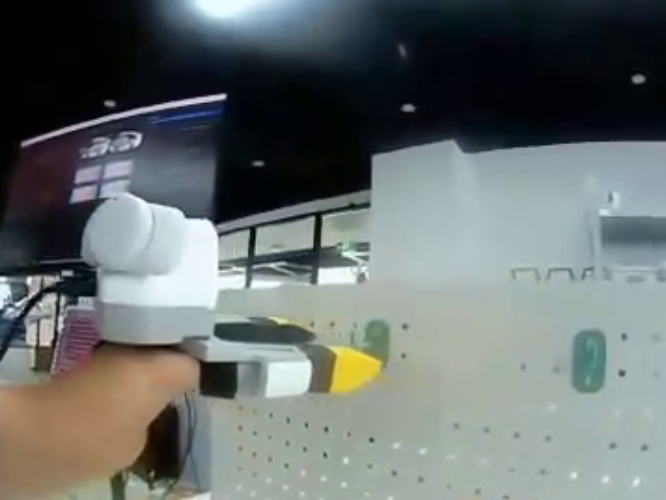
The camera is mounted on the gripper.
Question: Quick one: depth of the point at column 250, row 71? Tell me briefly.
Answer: About 253 centimetres.

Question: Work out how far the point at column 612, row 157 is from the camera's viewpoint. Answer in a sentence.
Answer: It's roughly 221 centimetres from the lens.

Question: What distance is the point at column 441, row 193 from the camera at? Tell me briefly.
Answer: Roughly 294 centimetres from the viewpoint.

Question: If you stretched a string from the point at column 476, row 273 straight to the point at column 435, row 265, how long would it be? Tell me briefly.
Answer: Around 31 centimetres.

